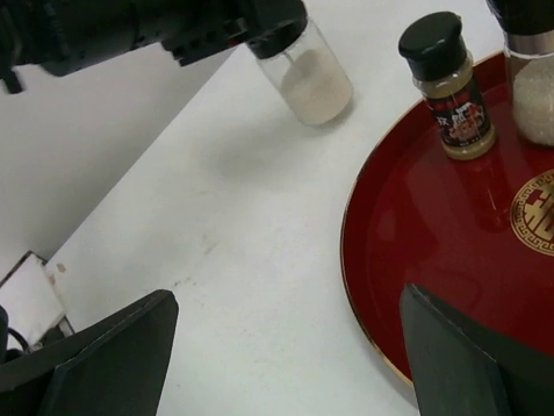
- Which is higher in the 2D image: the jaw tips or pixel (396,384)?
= the jaw tips
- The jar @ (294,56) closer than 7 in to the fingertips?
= no
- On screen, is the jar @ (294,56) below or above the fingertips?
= above
